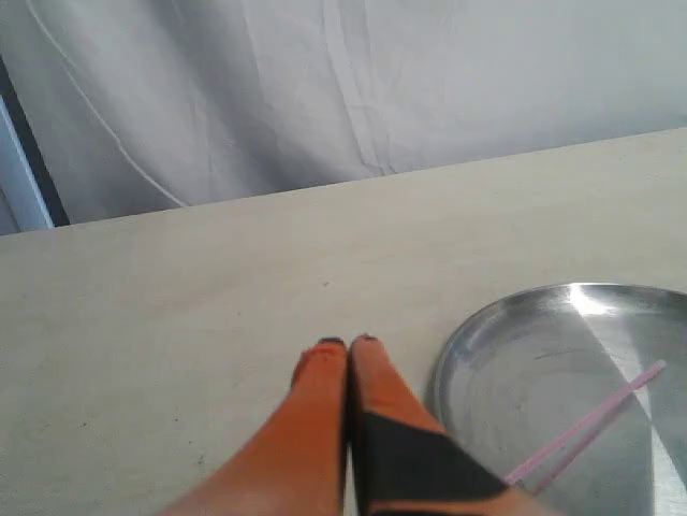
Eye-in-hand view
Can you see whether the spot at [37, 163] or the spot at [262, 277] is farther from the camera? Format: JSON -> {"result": "spot at [37, 163]"}
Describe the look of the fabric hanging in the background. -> It is whitish-grey with soft folds and creases.
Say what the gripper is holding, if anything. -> The gripper's fingertips are together and nothing can be seen held between them.
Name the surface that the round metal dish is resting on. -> A pale, wood-coloured tabletop
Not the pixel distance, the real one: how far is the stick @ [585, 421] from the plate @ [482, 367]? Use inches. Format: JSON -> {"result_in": 2.7}
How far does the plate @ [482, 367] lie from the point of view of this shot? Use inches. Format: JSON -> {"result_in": 14.3}
